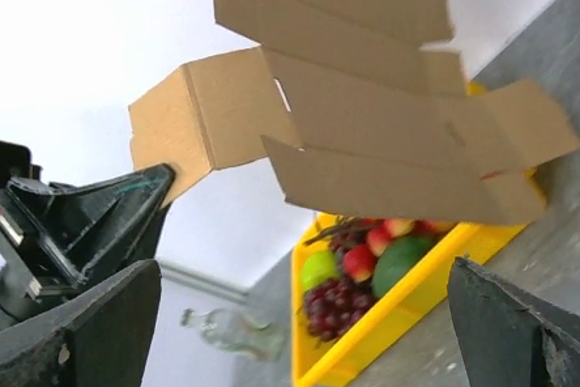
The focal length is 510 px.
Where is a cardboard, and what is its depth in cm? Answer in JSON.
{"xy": [369, 128], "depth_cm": 33.6}
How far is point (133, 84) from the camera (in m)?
0.736
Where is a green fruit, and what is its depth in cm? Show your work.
Pixel: (404, 252)
Edge pixels: (372, 284), (419, 237)
Span in the image = √((419 − 372)² + (284 − 237)²) = 66 px
Physical span ≈ 7.2 cm
Depth = focal length × physical span / span in the image = 510 × 7.2 / 66 = 55.6 cm
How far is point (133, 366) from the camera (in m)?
0.128
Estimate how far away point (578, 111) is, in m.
0.461
